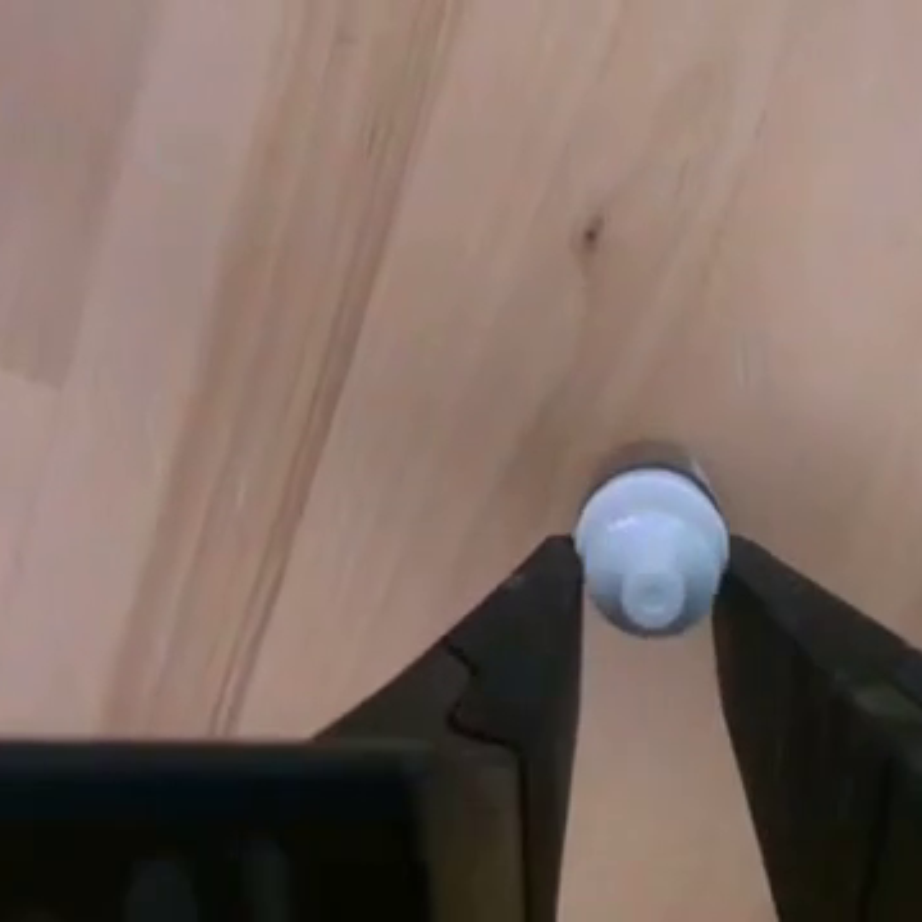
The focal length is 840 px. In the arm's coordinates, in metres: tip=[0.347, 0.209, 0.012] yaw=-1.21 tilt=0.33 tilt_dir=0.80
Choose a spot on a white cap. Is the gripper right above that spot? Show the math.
White cap: pixel (654, 539)
Where the gripper would land: (642, 604)
Offset right in the image ≈ 0.002 m
Offset up in the image ≈ 0.012 m
Image right, in the arm's axes = (cos(yaw), sin(yaw)) = (cos(-1.21), sin(-1.21)) = (0.353, -0.936)
Image up, in the arm's axes = (-sin(yaw), cos(yaw)) = (0.936, 0.353)
Move = offset right × image right + offset up × image up = 0.002 × (0.353, -0.936) + 0.012 × (0.936, 0.353) = (0.012, 0.002) m
New position = tip + move = (0.347, 0.209) + (0.012, 0.002) = (0.359, 0.211) m
Distance to move = √(0.012² + 0.002²) = 0.012 m
Lined up (within 0.02 m)? 0.012 < 0.02, so yes
